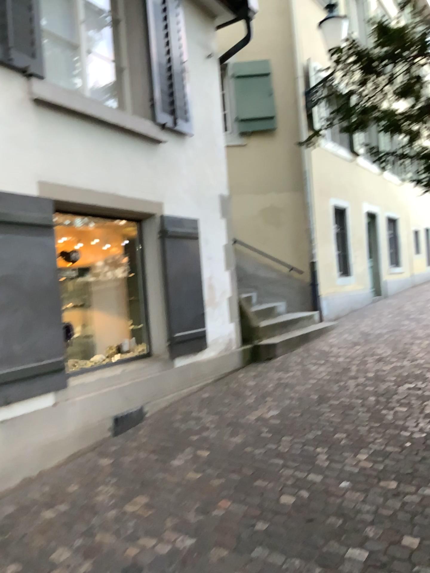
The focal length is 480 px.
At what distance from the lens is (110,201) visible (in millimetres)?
4273

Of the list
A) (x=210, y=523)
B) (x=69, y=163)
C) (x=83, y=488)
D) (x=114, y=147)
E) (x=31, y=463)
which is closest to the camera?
(x=210, y=523)

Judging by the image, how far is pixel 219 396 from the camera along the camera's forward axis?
4.88m

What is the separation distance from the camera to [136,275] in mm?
4832

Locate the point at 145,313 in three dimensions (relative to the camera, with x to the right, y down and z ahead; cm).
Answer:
(-68, 33, 478)

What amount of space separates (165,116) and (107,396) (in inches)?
111

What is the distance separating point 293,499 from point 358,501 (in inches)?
14.3

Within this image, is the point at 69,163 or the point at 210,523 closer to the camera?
the point at 210,523

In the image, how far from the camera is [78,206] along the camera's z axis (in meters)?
4.06

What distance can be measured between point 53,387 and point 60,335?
15.0 inches

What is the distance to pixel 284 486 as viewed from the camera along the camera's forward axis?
295cm

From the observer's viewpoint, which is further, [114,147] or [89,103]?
[114,147]

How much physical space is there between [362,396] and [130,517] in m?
2.49

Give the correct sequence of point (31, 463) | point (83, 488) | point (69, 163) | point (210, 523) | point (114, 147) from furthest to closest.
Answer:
point (114, 147), point (69, 163), point (31, 463), point (83, 488), point (210, 523)

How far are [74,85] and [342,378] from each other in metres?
3.85

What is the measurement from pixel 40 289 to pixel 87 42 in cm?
241

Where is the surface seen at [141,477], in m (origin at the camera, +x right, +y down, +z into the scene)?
(-0.49, 1.32, 3.23)

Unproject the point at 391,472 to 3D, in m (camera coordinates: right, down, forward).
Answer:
(1.12, 1.21, 3.02)

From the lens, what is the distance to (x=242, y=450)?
355 centimetres

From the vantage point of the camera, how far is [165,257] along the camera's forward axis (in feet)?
16.0

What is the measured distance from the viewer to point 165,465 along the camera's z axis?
3.37 meters

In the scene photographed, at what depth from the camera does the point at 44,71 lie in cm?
412
